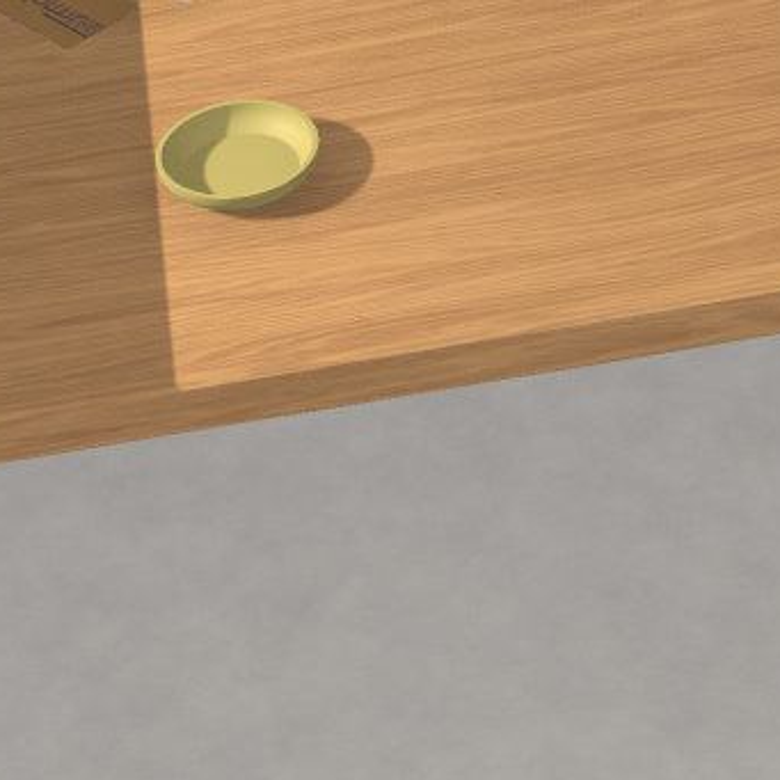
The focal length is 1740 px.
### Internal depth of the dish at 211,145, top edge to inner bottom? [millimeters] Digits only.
14

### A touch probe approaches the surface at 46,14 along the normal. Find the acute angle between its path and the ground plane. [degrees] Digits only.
90

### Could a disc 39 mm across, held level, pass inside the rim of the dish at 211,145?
yes

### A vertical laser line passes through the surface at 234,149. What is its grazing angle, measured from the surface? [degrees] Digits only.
90

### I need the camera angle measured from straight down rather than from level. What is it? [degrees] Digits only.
46

